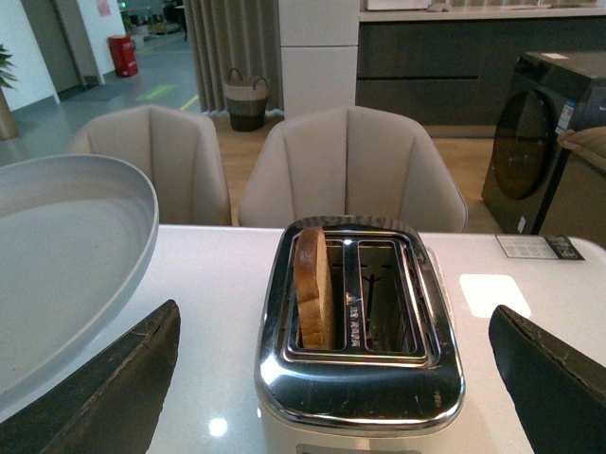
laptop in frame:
N.
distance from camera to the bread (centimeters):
29.2
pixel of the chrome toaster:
<360, 379>
